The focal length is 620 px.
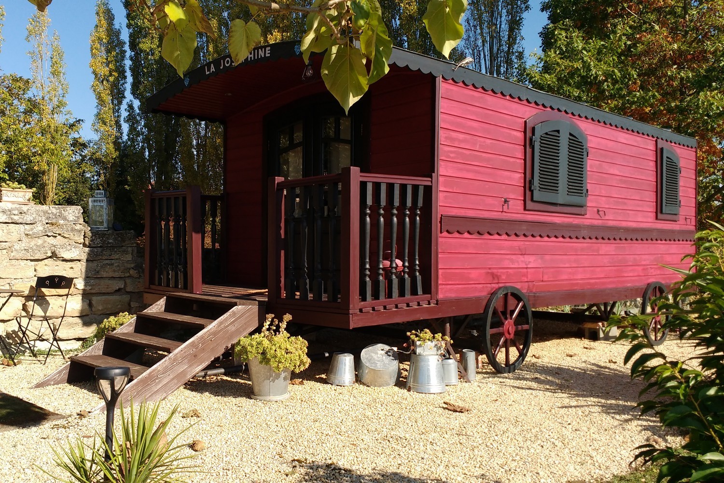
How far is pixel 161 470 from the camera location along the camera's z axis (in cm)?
291

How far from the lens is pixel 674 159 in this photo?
352 inches

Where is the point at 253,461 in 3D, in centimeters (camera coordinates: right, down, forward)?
(-61, 123, 351)

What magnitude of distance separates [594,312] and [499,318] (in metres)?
4.81

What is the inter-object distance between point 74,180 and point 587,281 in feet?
52.2

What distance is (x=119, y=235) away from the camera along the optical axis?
7.50 metres

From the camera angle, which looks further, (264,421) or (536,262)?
(536,262)

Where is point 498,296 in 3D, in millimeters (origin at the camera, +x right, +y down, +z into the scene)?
(1320, 529, 6020)

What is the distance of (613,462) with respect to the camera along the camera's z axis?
3674mm

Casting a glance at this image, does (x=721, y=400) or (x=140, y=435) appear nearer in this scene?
(x=721, y=400)

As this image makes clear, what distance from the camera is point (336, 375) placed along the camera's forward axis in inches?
212

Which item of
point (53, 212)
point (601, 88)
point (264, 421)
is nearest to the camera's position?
point (264, 421)

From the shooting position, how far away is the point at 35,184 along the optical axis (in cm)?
1708

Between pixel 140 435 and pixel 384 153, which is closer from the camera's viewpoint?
pixel 140 435

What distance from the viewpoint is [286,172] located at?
7.09m

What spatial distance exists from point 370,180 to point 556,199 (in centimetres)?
275

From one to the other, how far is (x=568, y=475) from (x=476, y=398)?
5.54 feet

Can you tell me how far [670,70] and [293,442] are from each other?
12.0m

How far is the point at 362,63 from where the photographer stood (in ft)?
5.89

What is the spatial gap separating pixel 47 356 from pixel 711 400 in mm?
5987

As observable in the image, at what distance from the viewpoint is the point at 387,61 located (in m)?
1.81

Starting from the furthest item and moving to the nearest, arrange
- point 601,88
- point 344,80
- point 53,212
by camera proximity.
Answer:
point 601,88 > point 53,212 > point 344,80

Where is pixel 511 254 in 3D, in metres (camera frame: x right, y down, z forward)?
(1.52, 0.13, 6.34)
